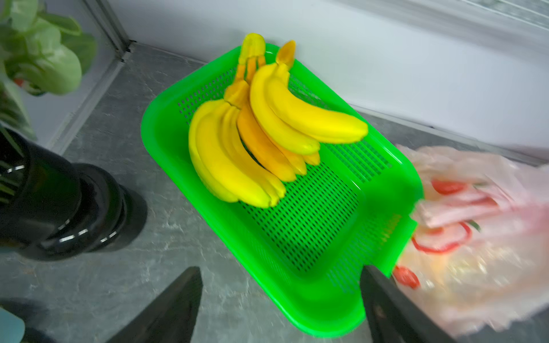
### Should an alarm that triggers when the long yellow banana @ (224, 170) is left of the gripper in the camera view stay silent?
no

### Seen from the wrist camera, should the robot steer its gripper right or left to retreat from the long yellow banana?
right

